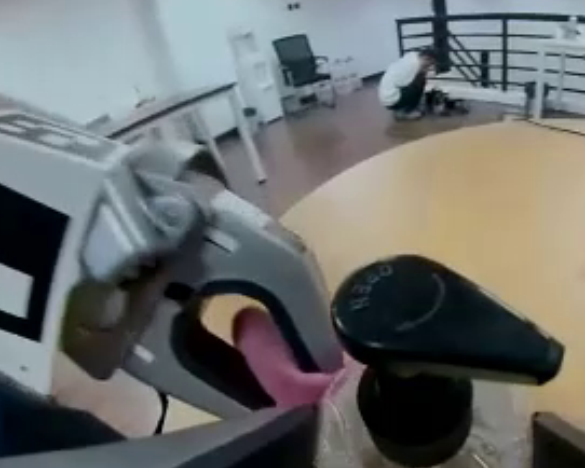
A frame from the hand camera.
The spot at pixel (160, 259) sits 0.4 feet from the camera.
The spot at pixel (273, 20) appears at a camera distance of 12.4 feet.
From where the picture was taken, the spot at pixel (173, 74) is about 11.6 feet away.
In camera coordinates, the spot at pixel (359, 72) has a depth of 14.4 feet.
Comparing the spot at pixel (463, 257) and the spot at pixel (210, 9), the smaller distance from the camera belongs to the spot at pixel (463, 257).
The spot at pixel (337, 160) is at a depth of 8.3 feet.
